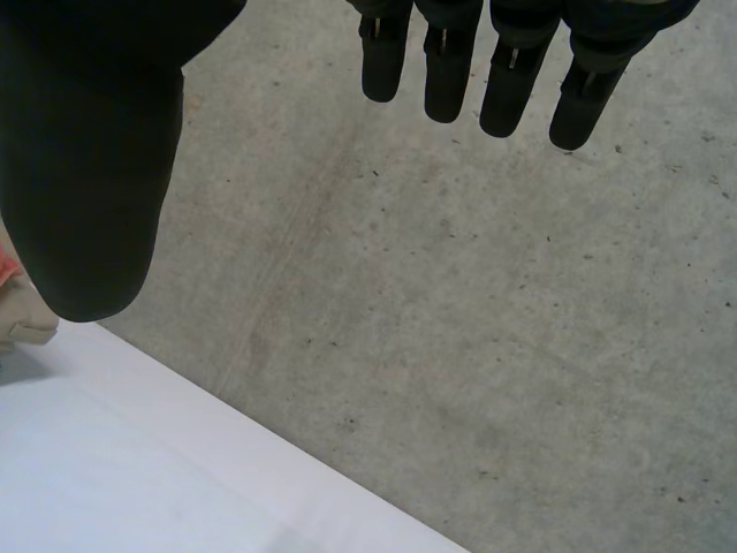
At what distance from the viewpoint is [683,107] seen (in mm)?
600

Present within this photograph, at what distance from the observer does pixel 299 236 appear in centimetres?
70.3

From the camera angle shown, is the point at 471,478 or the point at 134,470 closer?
the point at 134,470

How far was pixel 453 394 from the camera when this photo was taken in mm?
653

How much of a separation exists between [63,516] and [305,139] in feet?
1.802

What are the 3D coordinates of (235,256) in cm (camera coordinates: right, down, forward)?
(-20.6, -2.6, 72.4)

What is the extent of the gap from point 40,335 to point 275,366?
0.330m

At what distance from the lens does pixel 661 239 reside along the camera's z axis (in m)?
0.602

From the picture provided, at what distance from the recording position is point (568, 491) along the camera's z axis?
0.620 m

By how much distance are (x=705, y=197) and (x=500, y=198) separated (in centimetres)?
26.2

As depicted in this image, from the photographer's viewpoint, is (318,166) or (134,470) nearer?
(134,470)

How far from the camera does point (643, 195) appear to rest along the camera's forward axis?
1.993 ft

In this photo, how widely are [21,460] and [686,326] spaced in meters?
0.773

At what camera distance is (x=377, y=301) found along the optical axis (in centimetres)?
67.7

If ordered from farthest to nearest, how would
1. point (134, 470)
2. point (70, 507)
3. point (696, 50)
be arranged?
point (696, 50), point (134, 470), point (70, 507)

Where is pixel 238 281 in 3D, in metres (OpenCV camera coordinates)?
(-0.200, 0.014, 0.722)

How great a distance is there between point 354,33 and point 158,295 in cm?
52.3

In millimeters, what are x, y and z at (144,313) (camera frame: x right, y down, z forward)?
(-368, 69, 755)

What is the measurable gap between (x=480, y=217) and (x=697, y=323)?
1.030ft

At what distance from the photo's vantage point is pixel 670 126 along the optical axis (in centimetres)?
60.2

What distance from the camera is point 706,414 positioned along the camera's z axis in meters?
0.587

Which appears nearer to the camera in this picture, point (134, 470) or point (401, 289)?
point (134, 470)

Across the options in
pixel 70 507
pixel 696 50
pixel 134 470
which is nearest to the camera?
pixel 70 507
